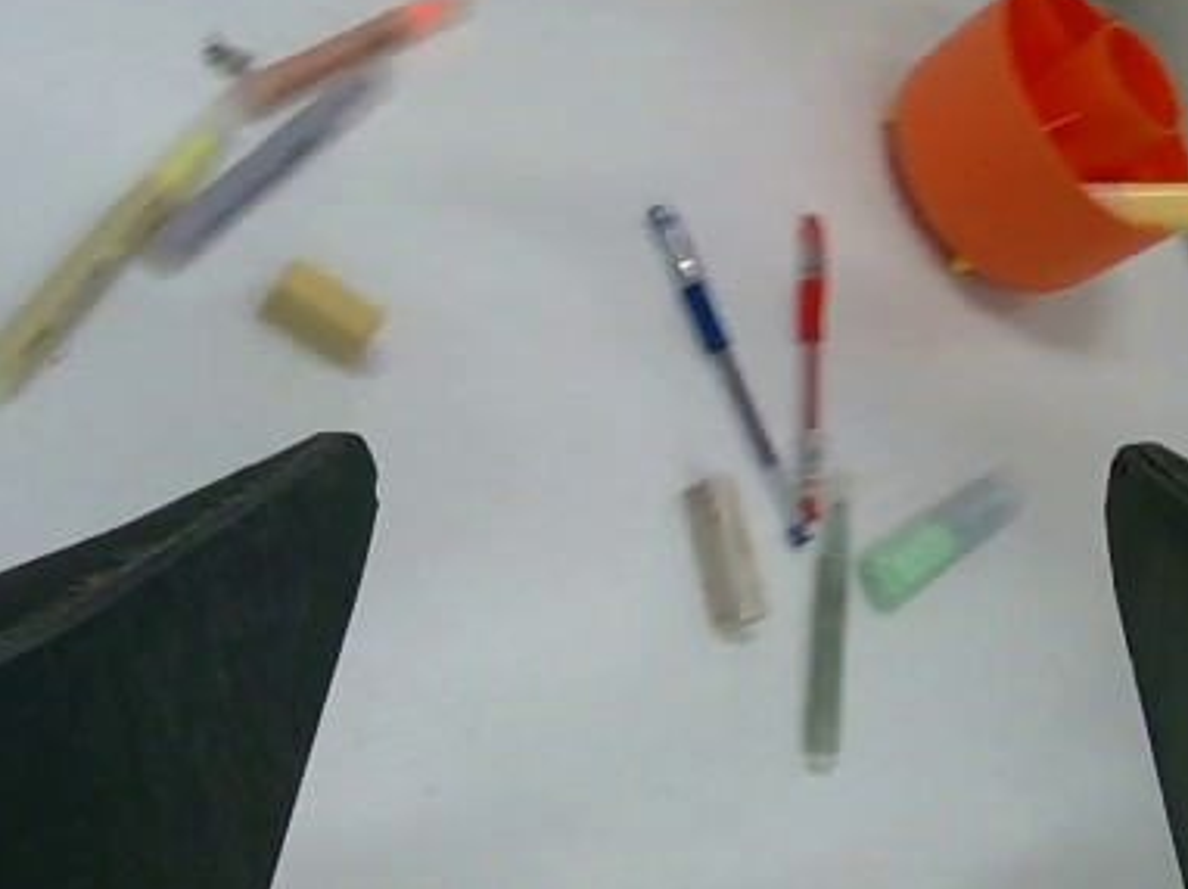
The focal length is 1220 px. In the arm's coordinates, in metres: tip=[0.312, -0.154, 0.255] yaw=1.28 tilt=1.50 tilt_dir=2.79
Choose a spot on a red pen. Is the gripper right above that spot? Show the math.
Red pen: at (813, 275)
Where the gripper would land: (161, 800)
Offset right in the image ≈ 0.209 m
Offset up in the image ≈ 0.255 m
Image right, in the arm's axes = (cos(yaw), sin(yaw)) = (cos(1.28), sin(1.28)) = (0.287, 0.958)
Image up, in the arm's axes = (-sin(yaw), cos(yaw)) = (-0.958, 0.287)
Move = offset right × image right + offset up × image up = 0.209 × (0.287, 0.958) + 0.255 × (-0.958, 0.287) = (-0.184, 0.273) m
New position = tip + move = (0.312, -0.154) + (-0.184, 0.273) = (0.128, 0.119) m
Distance to move = √((-0.184)² + 0.273²) = 0.329 m
Lined up (within 0.02 m)? 0.329 ≥ 0.02, so no
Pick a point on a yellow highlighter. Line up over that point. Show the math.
Yellow highlighter: at (20, 349)
Where the gripper would land: (161, 800)
Offset right in the image ≈ -0.068 m
Offset up in the image ≈ 0.104 m
Image right, in the arm's axes = (cos(yaw), sin(yaw)) = (cos(1.28), sin(1.28)) = (0.287, 0.958)
Image up, in the arm's axes = (-sin(yaw), cos(yaw)) = (-0.958, 0.287)
Move = offset right × image right + offset up × image up = -0.068 × (0.287, 0.958) + 0.104 × (-0.958, 0.287) = (-0.119, -0.035) m
New position = tip + move = (0.312, -0.154) + (-0.119, -0.035) = (0.193, -0.189) m
Distance to move = √((-0.119)² + (-0.035)²) = 0.124 m
Lined up before the move (within 0.02 m)? 0.124 ≥ 0.02, so no
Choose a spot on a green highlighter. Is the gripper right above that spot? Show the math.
Green highlighter: at (971, 514)
Where the gripper would land: (161, 800)
Offset right in the image ≈ 0.300 m
Offset up in the image ≈ 0.164 m
Image right, in the arm's axes = (cos(yaw), sin(yaw)) = (cos(1.28), sin(1.28)) = (0.287, 0.958)
Image up, in the arm's axes = (-sin(yaw), cos(yaw)) = (-0.958, 0.287)
Move = offset right × image right + offset up × image up = 0.300 × (0.287, 0.958) + 0.164 × (-0.958, 0.287) = (-0.071, 0.334) m
New position = tip + move = (0.312, -0.154) + (-0.071, 0.334) = (0.241, 0.180) m
Distance to move = √((-0.071)² + 0.334²) = 0.341 m
Lined up (within 0.02 m)? 0.341 ≥ 0.02, so no
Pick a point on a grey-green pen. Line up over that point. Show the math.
Grey-green pen: at (835, 567)
Where the gripper would land: (161, 800)
Offset right in the image ≈ 0.224 m
Offset up in the image ≈ 0.121 m
Image right, in the arm's axes = (cos(yaw), sin(yaw)) = (cos(1.28), sin(1.28)) = (0.287, 0.958)
Image up, in the arm's axes = (-sin(yaw), cos(yaw)) = (-0.958, 0.287)
Move = offset right × image right + offset up × image up = 0.224 × (0.287, 0.958) + 0.121 × (-0.958, 0.287) = (-0.052, 0.249) m
New position = tip + move = (0.312, -0.154) + (-0.052, 0.249) = (0.260, 0.095) m
Distance to move = √((-0.052)² + 0.249²) = 0.254 m
Lined up before the move (within 0.02 m)? 0.254 ≥ 0.02, so no
